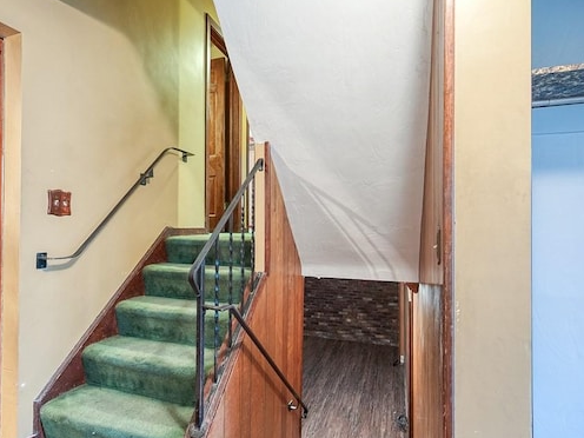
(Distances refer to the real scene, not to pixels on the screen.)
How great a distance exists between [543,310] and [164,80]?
9.52 feet

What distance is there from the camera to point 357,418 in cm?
421

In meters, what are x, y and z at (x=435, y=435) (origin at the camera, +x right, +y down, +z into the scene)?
(0.50, 0.76, 1.20)

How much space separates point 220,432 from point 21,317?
3.75 feet

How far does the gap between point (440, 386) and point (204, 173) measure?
2923mm

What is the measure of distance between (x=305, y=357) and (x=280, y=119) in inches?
208

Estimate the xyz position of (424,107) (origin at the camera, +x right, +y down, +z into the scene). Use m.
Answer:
(0.60, -0.50, 1.55)

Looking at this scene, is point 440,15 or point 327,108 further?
point 327,108

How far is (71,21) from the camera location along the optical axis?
6.22 feet

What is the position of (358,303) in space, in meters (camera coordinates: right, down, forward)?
(1.35, 1.73, 6.94)

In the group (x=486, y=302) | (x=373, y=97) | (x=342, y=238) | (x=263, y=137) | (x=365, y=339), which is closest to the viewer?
(x=486, y=302)

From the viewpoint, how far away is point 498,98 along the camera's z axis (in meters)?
0.83

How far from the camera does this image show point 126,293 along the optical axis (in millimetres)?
2272

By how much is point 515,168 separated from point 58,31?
2.28 metres

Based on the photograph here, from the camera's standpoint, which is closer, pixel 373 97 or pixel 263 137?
pixel 373 97

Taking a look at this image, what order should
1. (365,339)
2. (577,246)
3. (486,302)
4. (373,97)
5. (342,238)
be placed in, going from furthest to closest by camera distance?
(365,339)
(342,238)
(373,97)
(577,246)
(486,302)

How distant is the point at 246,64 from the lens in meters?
1.66

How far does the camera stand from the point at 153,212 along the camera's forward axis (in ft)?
8.70

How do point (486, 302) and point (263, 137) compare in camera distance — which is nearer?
point (486, 302)

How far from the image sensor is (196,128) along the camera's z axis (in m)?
3.24

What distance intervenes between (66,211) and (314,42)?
1.61 m

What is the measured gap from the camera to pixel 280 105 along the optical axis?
5.76 ft

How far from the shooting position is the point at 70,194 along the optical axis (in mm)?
1874
